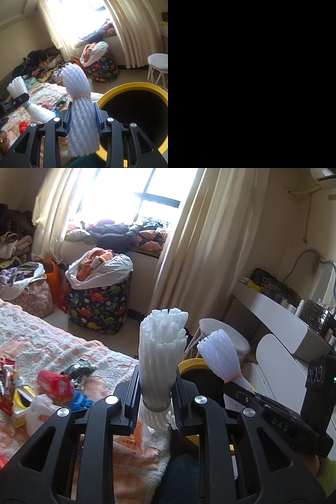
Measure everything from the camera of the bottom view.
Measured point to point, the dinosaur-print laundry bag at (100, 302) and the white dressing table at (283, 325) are 1133 mm apart.
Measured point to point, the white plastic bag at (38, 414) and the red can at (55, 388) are 51 mm apart.
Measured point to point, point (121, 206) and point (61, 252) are 1071 mm apart.
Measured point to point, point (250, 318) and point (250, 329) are 121 mm apart.
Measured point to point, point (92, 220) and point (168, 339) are 2123 mm apart.
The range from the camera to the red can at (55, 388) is 167 mm.
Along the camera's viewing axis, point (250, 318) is 1414 mm out.
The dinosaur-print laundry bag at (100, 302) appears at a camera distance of 1031 mm.
